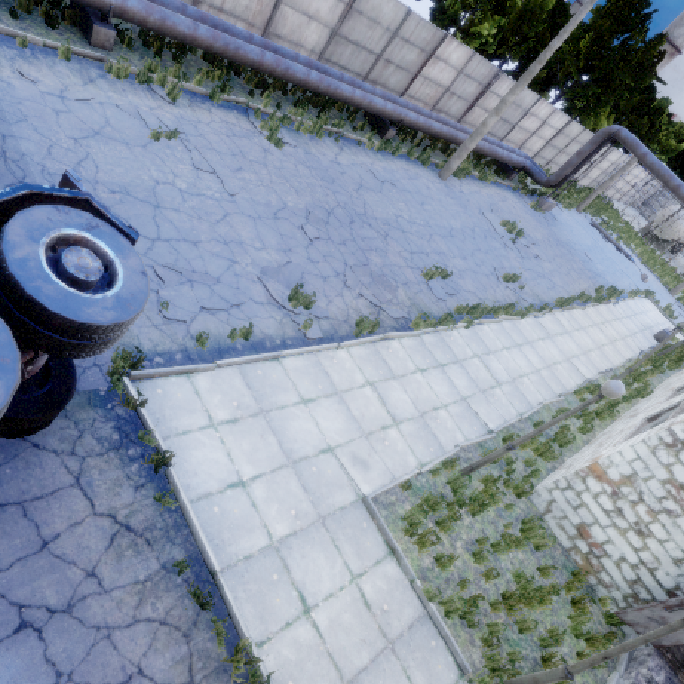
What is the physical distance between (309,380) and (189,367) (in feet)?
8.30

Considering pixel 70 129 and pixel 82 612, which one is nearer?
pixel 82 612

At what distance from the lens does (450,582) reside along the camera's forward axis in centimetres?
802

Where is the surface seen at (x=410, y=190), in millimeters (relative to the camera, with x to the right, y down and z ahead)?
(2493, -5724, 19577)

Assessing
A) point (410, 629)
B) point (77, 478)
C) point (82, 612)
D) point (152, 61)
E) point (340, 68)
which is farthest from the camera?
point (340, 68)

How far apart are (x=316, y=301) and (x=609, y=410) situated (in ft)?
35.9

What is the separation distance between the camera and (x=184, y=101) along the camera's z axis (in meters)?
13.1

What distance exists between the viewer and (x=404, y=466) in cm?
919

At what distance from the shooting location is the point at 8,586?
4.30 meters

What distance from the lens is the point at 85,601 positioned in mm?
4627

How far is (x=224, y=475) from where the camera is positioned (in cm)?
667

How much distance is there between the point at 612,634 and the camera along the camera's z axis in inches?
370

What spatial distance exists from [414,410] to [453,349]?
3.47 m

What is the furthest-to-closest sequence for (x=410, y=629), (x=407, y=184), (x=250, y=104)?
(x=407, y=184) → (x=250, y=104) → (x=410, y=629)

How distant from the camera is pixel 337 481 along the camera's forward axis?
7920 mm

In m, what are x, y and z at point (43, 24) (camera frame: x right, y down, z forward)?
(-7.15, -7.49, 11.42)

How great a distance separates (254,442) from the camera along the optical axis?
7.38m

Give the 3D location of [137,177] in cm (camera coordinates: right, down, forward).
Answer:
(-431, -339, 989)

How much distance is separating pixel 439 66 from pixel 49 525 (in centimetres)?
2600

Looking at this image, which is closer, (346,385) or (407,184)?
(346,385)

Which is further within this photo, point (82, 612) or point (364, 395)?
point (364, 395)

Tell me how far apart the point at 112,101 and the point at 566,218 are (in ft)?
102

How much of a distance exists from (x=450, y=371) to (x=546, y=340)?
7228mm
